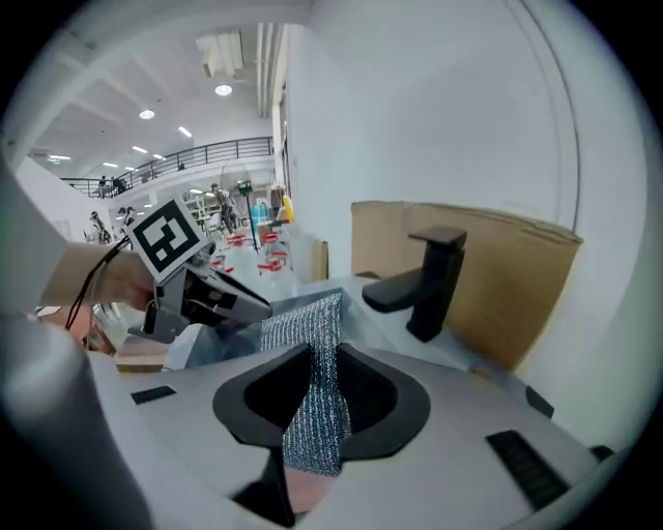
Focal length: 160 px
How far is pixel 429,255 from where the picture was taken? Around 17.6 centimeters.
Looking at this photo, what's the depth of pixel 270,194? Around 416.6 centimeters.
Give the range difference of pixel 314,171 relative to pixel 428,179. Around 67.8 centimeters.
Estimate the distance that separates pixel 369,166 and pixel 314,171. Around 63.4 centimeters.
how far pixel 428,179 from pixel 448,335 Around 30.5 centimeters.
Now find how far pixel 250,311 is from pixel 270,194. Around 475.0 centimeters.
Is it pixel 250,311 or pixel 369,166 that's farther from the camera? Pixel 369,166.
